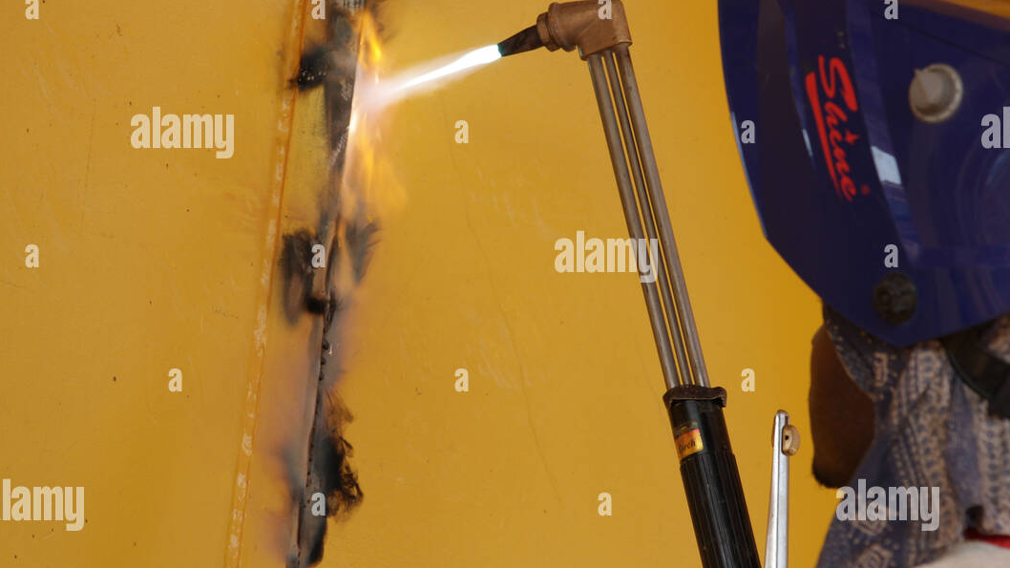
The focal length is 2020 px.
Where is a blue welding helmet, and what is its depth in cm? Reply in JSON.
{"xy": [953, 134], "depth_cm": 117.9}
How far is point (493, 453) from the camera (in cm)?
172.2
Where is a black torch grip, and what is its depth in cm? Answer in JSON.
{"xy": [717, 515], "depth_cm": 133.1}
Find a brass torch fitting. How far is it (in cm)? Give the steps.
Pixel: (584, 26)
Edge pixels: (536, 30), (626, 23)
Size in pixels = sqrt((626 - 536)^2 + (30 - 23)^2) = 90 px
Actual size ≈ 6.2 cm
Distance = focal length * actual size / size in pixels = 2020 * 6.2 / 90 = 139.2 cm
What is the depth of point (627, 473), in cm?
182.9
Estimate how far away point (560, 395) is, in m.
1.776
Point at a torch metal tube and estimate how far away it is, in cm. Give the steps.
Pixel: (661, 212)
Edge pixels: (619, 46), (704, 386)
Size in pixels = sqrt((704 - 619)^2 + (386 - 46)^2) = 350 px
Actual size ≈ 24.0 cm
Distance = focal length * actual size / size in pixels = 2020 * 24.0 / 350 = 138.5 cm
